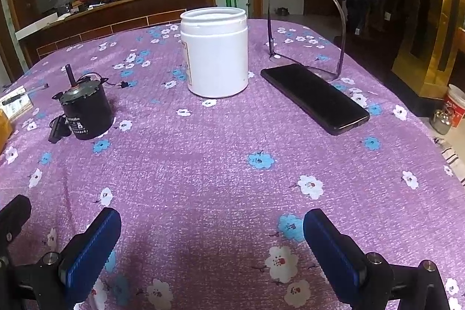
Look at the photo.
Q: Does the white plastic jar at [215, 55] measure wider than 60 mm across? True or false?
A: True.
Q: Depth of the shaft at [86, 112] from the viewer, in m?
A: Estimated at 0.231 m.
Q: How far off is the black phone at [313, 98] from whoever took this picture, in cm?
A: Estimated at 26.3 cm.
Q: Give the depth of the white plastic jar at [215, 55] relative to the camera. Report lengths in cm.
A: Maybe 25.0 cm.
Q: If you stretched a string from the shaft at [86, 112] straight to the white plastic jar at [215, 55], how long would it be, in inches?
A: I'd say 6.4 in.
